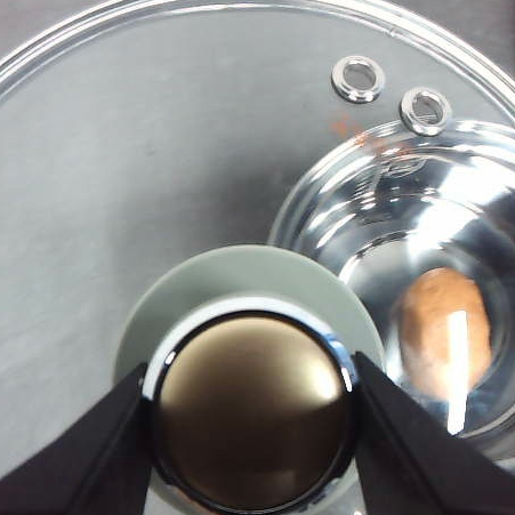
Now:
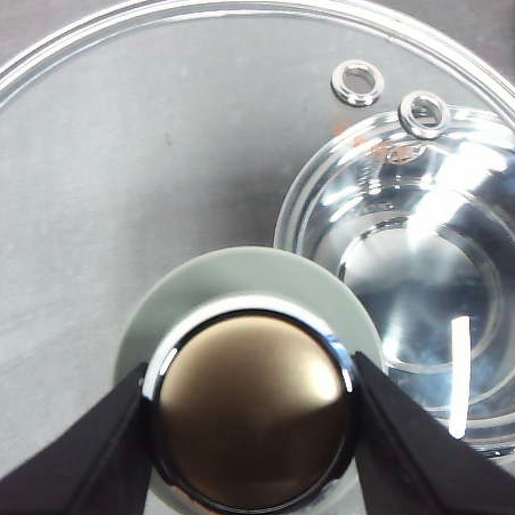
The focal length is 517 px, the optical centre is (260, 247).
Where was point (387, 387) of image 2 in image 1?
on the gripper
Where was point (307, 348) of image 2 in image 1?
moved
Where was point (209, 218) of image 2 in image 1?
[195, 234]
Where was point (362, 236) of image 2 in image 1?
[359, 255]
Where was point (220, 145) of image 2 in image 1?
[205, 154]
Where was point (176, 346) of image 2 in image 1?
moved
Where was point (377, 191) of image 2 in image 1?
[372, 205]
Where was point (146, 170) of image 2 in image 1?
[127, 184]
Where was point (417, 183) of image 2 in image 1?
[418, 195]
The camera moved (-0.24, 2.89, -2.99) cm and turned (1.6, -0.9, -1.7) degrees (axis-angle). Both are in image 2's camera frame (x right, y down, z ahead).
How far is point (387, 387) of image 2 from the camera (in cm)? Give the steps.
In image 1: it moves with the camera, so can't triangulate
Depth ≈ 10.6 cm
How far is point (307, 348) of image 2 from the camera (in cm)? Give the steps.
In image 1: it moved, so can't triangulate
Depth ≈ 10.7 cm
